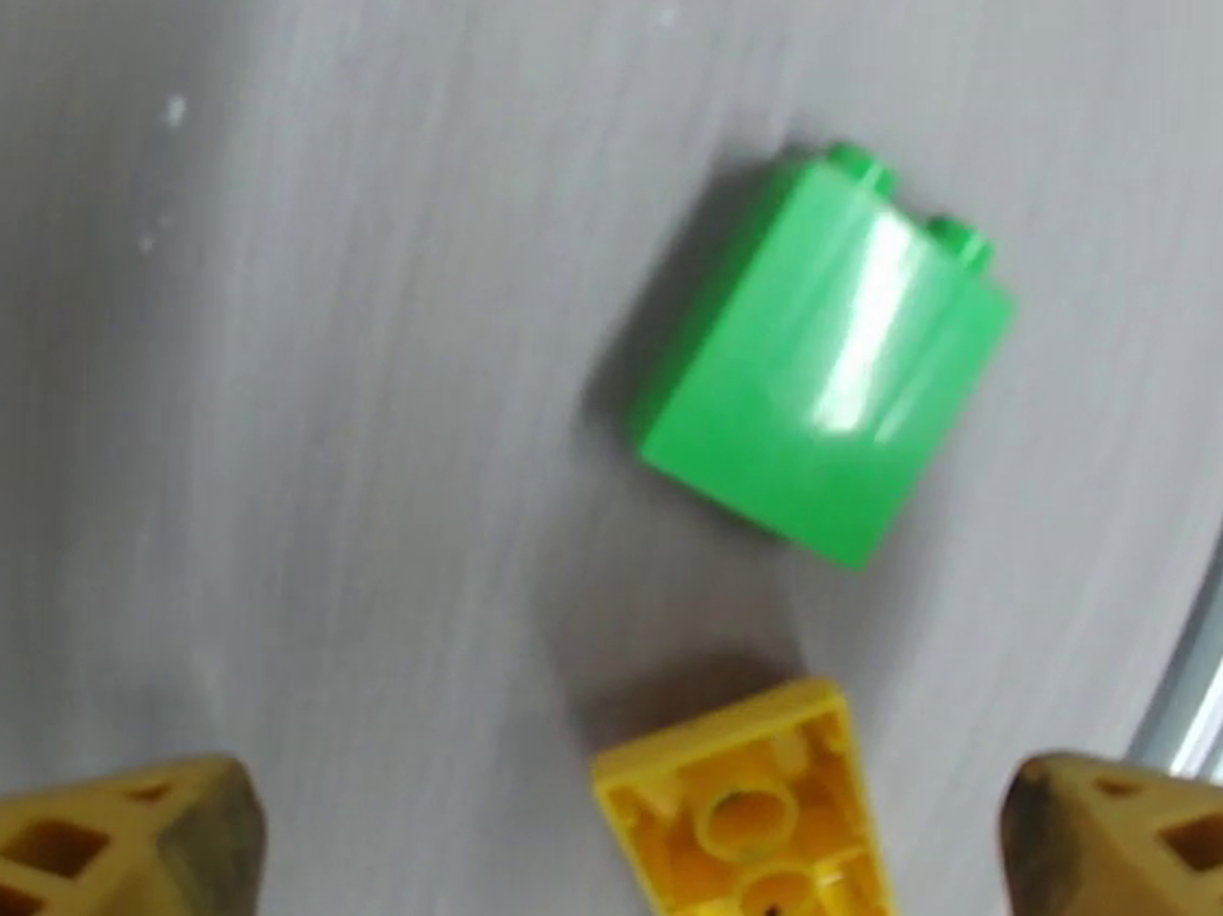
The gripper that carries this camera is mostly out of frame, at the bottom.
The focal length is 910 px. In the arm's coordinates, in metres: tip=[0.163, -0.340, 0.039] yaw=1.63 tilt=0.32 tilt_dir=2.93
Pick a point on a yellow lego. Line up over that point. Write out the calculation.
Yellow lego: at (737, 810)
Where the gripper would land: (622, 778)
Error right in the image ≈ 0.016 m
Error up in the image ≈ -0.008 m
Image right, in the arm's axes = (cos(yaw), sin(yaw)) = (cos(1.63), sin(1.63)) = (-0.059, 0.998)
Image up, in the arm's axes = (-sin(yaw), cos(yaw)) = (-0.998, -0.059)
Move = error right × image right + error up × image up = 0.016 × (-0.059, 0.998) + (-0.008) × (-0.998, -0.059) = (0.007, 0.016) m
New position = tip + move = (0.163, -0.340) + (0.007, 0.016) = (0.170, -0.324) m
Length of the move = √(0.007² + 0.016²) = 0.017 m
Lined up to begin with (within 0.02 m)? 0.017 < 0.02, so yes
